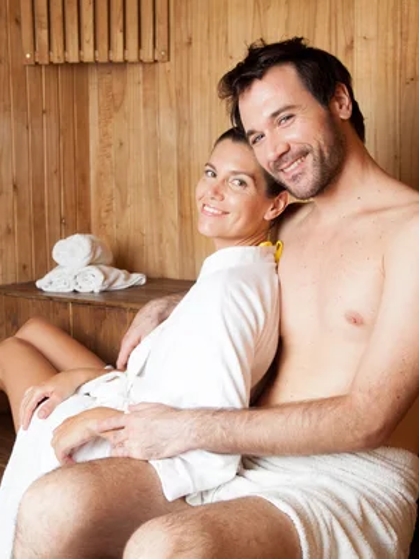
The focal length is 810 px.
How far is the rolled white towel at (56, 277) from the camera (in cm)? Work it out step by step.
Endpoints: (34, 282), (75, 282)
Physical size ≈ 14.2 cm
Size in pixels = 75 - 34 = 41 px
Distance = focal length × physical size / size in pixels = 810 × 14.2 / 41 = 280.5 cm
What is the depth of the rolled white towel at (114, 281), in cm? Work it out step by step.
Endpoints: (74, 279), (146, 279)
Physical size ≈ 25.1 cm
Size in pixels = 146 - 74 = 72 px
Distance = focal length × physical size / size in pixels = 810 × 25.1 / 72 = 282.4 cm
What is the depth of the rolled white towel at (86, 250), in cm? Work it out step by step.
Endpoints: (52, 257), (111, 252)
Physical size ≈ 21.5 cm
Size in pixels = √((111 - 52)² + (257 - 252)²) = 59 px
Distance = focal length × physical size / size in pixels = 810 × 21.5 / 59 = 295.2 cm
